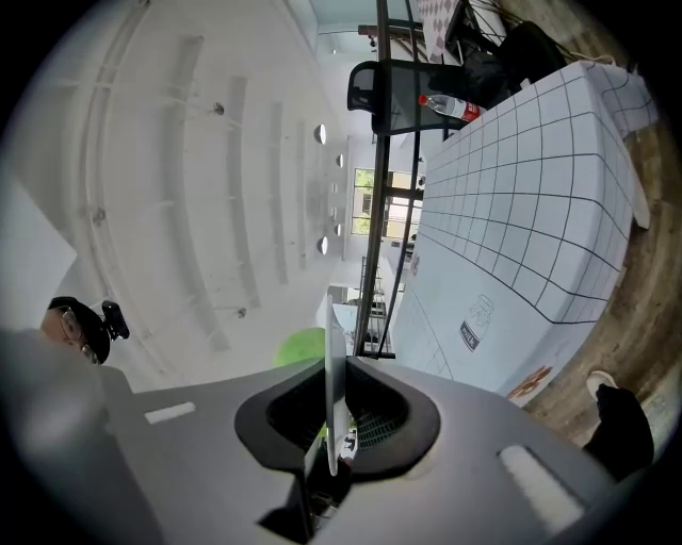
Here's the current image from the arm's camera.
<question>Which is further into the scene, the surface at <461, 311> or the surface at <423, 243>? Tell me briefly.</question>
<answer>The surface at <423, 243> is deeper.</answer>
<question>Depth ordering question: the surface at <466, 298> in front of the surface at <432, 319> relative to the camera?</question>
<answer>yep</answer>
<question>Is the surface at <377, 172> more in the foreground than the surface at <441, 196>?</question>
<answer>nope</answer>
